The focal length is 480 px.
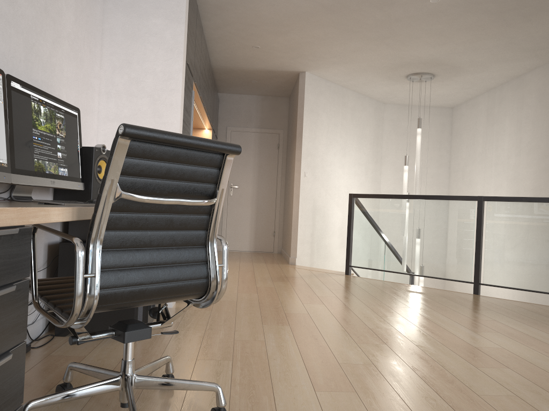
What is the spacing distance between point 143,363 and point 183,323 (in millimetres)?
802

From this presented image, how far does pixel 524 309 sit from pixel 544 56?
313 cm

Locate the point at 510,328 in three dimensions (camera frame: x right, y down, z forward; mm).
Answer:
(1678, 878, 3378)

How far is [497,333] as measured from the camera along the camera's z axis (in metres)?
3.23

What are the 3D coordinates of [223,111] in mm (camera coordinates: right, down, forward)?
(-866, -1608, 8125)

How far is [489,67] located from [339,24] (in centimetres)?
237

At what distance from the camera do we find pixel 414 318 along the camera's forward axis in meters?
3.58

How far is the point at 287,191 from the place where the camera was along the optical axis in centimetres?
763

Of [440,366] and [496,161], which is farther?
[496,161]

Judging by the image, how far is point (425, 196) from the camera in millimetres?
5199

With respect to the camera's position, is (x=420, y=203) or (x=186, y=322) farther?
(x=420, y=203)

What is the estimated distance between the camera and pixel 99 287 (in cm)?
139

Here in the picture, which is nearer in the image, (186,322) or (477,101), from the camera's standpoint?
(186,322)

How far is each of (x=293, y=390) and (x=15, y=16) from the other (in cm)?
212

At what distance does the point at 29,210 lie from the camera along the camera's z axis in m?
1.14

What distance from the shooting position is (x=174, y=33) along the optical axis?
3.54 meters

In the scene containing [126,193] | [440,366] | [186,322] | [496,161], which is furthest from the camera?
[496,161]

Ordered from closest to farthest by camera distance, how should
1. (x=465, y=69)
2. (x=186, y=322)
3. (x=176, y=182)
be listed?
(x=176, y=182) → (x=186, y=322) → (x=465, y=69)

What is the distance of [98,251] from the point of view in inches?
54.5

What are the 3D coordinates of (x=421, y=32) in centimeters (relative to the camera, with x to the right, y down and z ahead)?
(155, -182, 499)

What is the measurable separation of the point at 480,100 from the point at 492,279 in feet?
12.2

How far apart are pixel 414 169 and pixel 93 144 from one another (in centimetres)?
618

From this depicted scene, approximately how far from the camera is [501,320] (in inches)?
144
